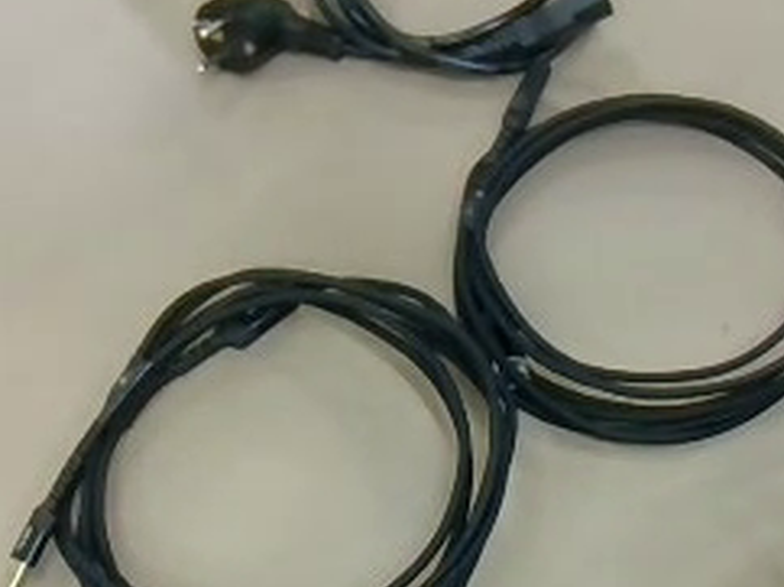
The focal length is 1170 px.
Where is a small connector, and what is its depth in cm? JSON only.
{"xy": [247, 30], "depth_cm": 50.6}
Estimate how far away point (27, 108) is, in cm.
53.7
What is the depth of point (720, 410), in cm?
42.3
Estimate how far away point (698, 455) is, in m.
0.43
